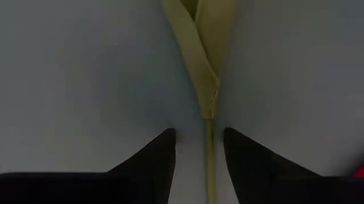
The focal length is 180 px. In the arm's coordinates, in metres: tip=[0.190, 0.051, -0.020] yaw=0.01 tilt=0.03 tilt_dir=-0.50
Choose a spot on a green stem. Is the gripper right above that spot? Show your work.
Green stem: at (210, 165)
Going straight down, the gripper lands at: (201, 134)
Error right in the image ≈ 0.005 m
Error up in the image ≈ -0.016 m
Image right, in the arm's axes = (cos(yaw), sin(yaw)) = (cos(0.01), sin(0.01)) = (1.000, 0.010)
Image up, in the arm's axes = (-sin(yaw), cos(yaw)) = (-0.010, 1.000)
Move = error right * image right + error up * image up = 0.005 * (1.000, 0.010) + (-0.016) * (-0.010, 1.000) = (0.005, -0.016) m
Target = tip + move = (0.190, 0.051) + (0.005, -0.016) = (0.195, 0.035) m
Distance to move = sqrt(0.005^2 + (-0.016)^2) = 0.017 m
Lined up (within 0.02 m)? 0.017 < 0.02, so yes
